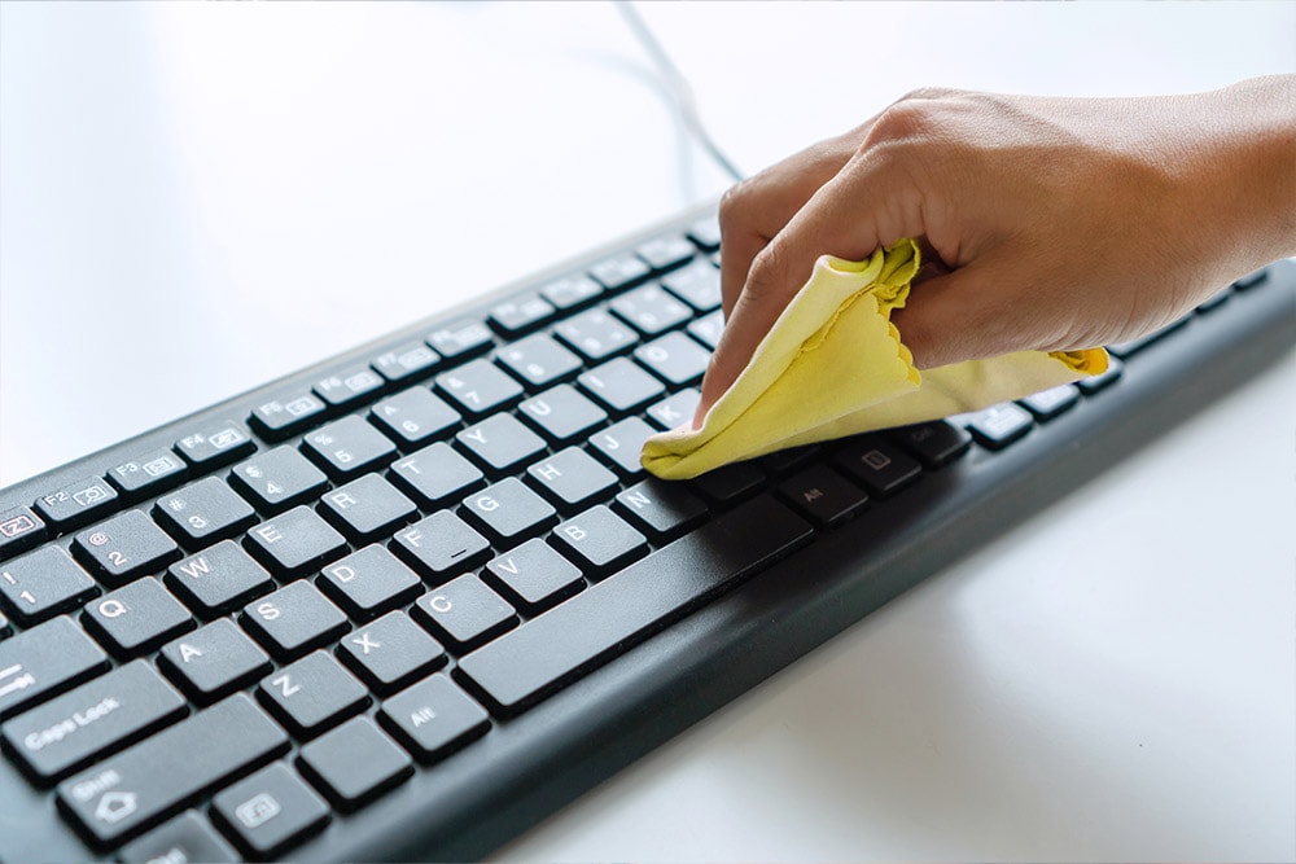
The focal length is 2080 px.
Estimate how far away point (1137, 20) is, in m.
0.56
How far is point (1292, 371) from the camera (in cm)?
52.4
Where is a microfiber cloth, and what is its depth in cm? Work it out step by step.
Position in the image: (849, 372)
Endpoints: (647, 442), (1102, 349)
Size in pixels = √((1102 − 647)² + (442 − 349)²) = 464 px
Real size ≈ 9.6 cm
Distance = focal length × real size / size in pixels = 2080 × 9.6 / 464 = 43.0 cm
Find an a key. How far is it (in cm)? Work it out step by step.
Position in the image: (167, 776)
Endpoints: (71, 818), (271, 722)
Size in pixels = √((271 − 71)² + (818 − 722)²) = 222 px
Real size ≈ 3.9 cm
Distance = focal length × real size / size in pixels = 2080 × 3.9 / 222 = 36.5 cm
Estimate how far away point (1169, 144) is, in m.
0.44
